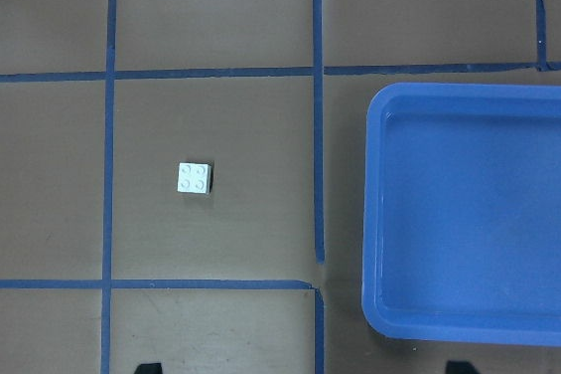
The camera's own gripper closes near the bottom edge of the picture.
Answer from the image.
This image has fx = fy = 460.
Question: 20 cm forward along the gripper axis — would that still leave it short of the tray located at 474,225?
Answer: yep

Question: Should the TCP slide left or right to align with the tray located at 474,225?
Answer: right

